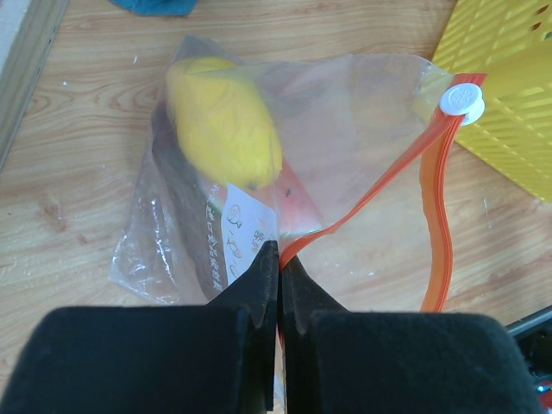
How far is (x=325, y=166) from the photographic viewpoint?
34.5 centimetres

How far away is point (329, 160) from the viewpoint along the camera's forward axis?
0.347m

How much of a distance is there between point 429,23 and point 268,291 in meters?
0.436

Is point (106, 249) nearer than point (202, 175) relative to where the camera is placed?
No

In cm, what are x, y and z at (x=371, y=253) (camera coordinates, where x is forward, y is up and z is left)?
(39.4, -5.0, -10.5)

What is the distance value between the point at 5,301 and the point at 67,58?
21.9 centimetres

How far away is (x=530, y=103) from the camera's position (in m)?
0.270

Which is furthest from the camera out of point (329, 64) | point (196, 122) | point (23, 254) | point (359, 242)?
point (359, 242)

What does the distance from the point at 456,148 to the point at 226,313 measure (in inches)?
18.05

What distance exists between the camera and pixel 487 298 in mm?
453

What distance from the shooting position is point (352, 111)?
36.0 cm

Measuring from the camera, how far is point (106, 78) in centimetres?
30.3

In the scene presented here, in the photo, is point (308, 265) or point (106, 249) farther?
point (308, 265)

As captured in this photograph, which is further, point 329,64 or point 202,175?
point 329,64

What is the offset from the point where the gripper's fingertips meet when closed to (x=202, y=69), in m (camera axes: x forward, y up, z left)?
(0.130, 0.135, 0.065)

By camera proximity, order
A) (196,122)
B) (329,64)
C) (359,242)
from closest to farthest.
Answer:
(196,122) → (329,64) → (359,242)

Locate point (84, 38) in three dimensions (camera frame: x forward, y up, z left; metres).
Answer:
(0.296, 0.153, 0.175)

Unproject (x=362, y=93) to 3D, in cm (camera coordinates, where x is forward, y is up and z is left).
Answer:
(36.7, 12.7, -8.9)

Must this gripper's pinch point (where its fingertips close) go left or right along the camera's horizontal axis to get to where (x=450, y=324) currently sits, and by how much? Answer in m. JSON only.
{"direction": "right", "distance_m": 0.018}

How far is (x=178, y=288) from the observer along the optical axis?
321 millimetres

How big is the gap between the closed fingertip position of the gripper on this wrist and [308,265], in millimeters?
228

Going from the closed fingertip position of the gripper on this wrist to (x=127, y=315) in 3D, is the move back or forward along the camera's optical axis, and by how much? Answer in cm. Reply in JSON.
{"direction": "back", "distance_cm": 11.5}

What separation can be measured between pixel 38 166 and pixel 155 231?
113 millimetres

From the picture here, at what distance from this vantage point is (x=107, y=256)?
0.310 metres

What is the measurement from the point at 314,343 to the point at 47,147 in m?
0.337

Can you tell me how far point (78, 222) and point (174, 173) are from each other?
99mm

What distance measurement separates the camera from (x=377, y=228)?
39.5cm
